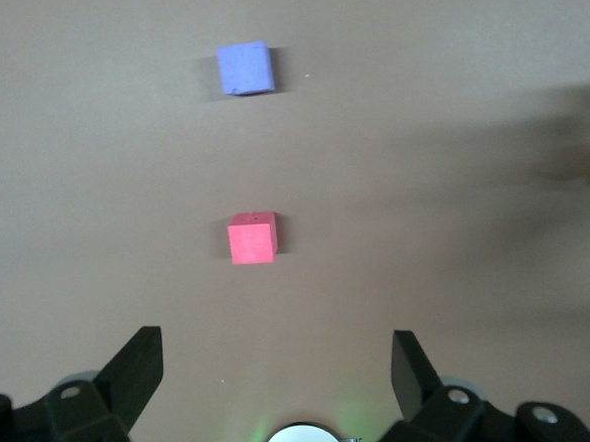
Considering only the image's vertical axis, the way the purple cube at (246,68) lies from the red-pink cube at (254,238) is up.
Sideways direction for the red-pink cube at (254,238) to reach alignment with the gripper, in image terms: right.
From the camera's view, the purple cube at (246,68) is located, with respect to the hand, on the left.
